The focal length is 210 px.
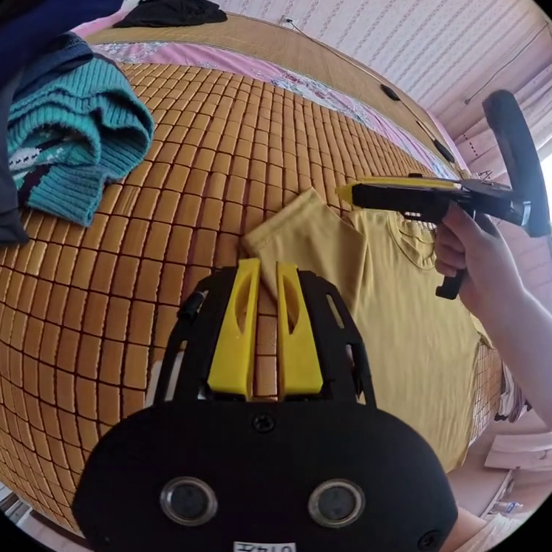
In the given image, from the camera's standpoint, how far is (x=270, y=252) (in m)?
0.240

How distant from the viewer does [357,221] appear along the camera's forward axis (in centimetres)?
29.1

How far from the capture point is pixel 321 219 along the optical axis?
10.87 inches

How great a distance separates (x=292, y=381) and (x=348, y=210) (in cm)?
29.6

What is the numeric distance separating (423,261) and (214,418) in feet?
1.351

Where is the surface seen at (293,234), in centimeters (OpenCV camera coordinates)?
(2.2, -5.2, 25.8)

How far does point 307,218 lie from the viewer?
27.0 centimetres

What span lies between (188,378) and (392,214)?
1.263 feet

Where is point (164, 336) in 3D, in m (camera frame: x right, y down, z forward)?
(-0.108, 0.061, 0.182)

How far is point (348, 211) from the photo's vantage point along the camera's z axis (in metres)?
0.303

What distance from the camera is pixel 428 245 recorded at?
1.159ft

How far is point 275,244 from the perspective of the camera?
0.804 ft

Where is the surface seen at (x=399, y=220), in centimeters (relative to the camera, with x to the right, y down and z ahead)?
(22.8, -9.8, 33.3)

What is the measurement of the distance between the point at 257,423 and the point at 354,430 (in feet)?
0.088

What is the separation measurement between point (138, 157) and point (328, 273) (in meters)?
0.279

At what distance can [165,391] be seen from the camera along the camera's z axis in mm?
60

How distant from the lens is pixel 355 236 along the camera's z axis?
0.280m

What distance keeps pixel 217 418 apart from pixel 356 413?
0.127 feet
